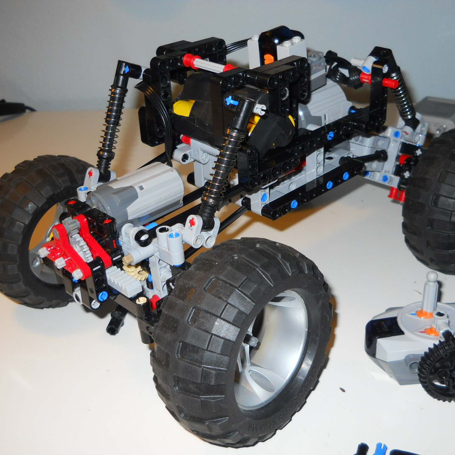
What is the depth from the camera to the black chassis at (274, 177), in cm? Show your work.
Opposite edges: (55, 273), (391, 49)
True size parallel to the image plane ≈ 23.9 cm
Apparent size = √((391 − 55)² + (273 − 49)²) = 404 px
Focal length ≈ 650 px
Depth = focal length × true size ÷ apparent size = 650 × 23.9 ÷ 404 = 38.5 cm
